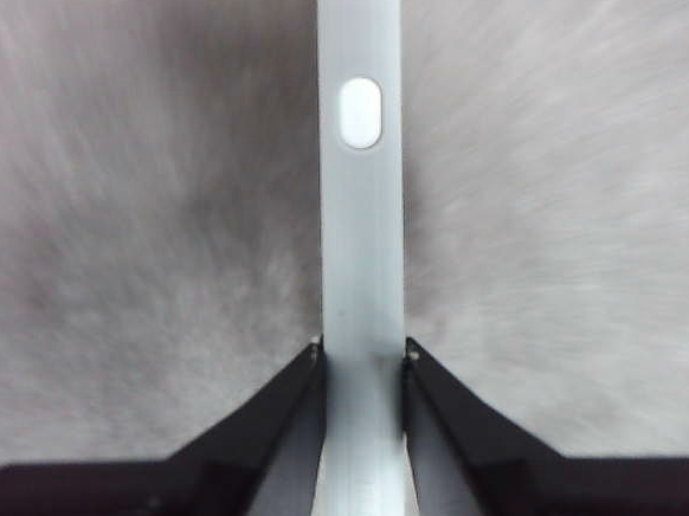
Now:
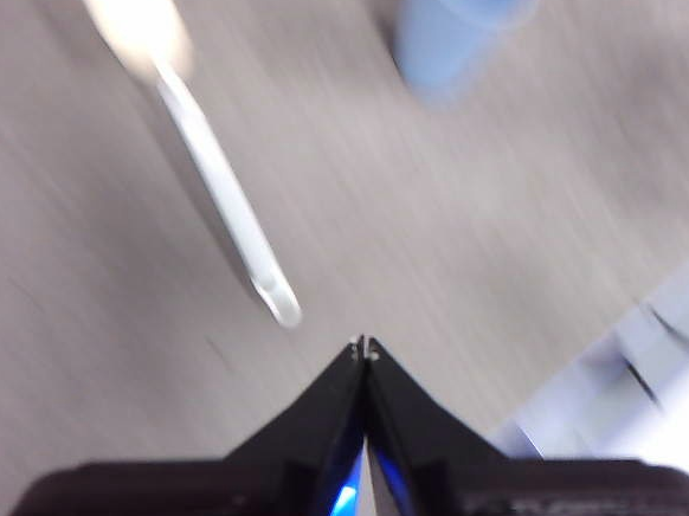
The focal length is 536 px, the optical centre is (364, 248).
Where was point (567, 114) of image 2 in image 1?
out of view
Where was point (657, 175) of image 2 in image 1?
out of view
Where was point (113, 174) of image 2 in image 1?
[164, 122]
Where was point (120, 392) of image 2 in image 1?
out of view
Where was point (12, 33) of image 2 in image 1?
out of view
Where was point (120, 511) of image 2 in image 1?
on the gripper
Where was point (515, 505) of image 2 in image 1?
on the gripper
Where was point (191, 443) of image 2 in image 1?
out of view
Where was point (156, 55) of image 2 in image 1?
out of view
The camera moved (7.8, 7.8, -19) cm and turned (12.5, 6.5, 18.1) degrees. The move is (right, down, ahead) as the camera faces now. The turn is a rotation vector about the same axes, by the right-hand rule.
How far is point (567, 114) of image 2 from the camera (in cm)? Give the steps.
In image 1: out of view, so can't triangulate
Depth by eye: about 48.6 cm
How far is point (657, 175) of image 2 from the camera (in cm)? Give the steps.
In image 1: out of view, so can't triangulate
Depth by eye: about 47.9 cm
